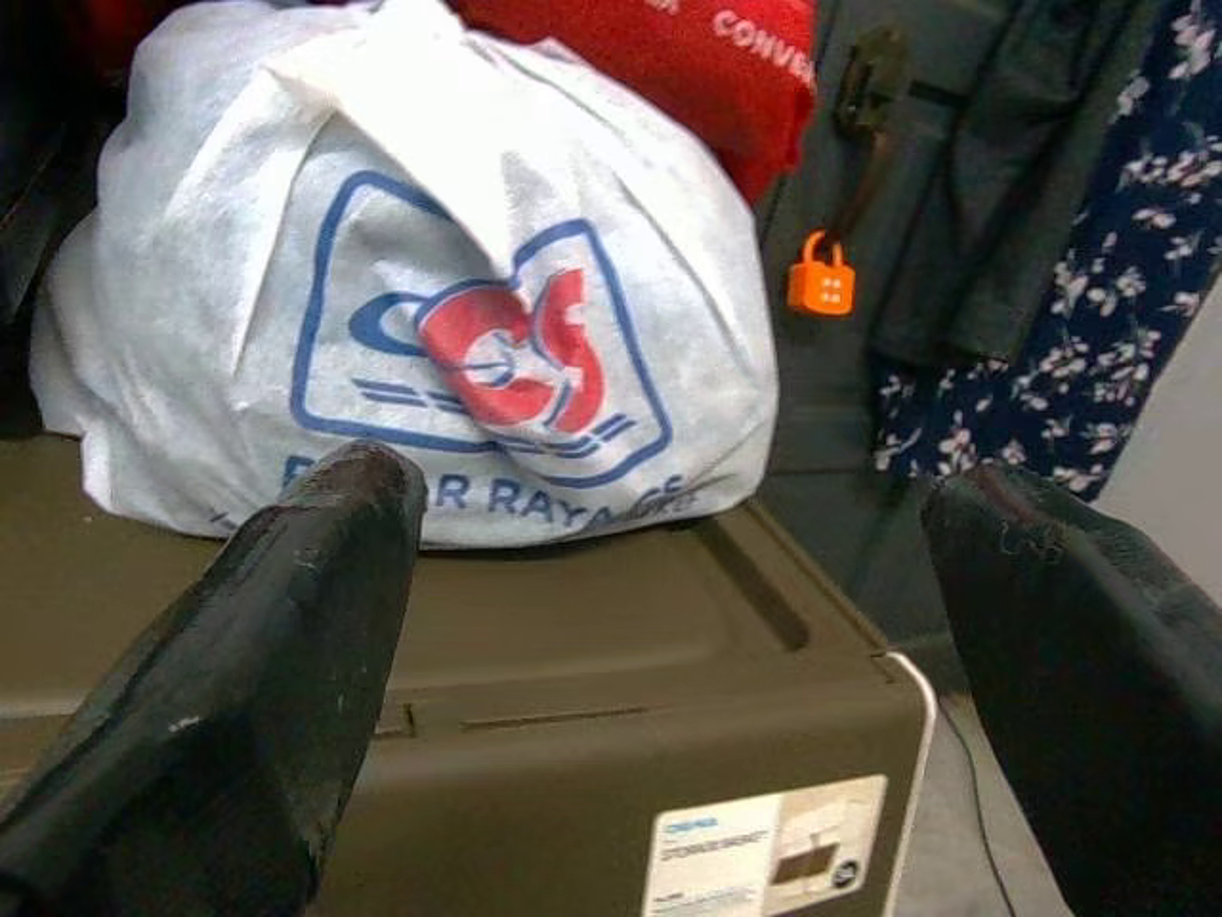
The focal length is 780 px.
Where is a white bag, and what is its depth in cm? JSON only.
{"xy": [411, 287], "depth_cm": 29.1}
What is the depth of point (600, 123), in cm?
34.9
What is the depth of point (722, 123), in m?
0.405
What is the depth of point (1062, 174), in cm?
74.4
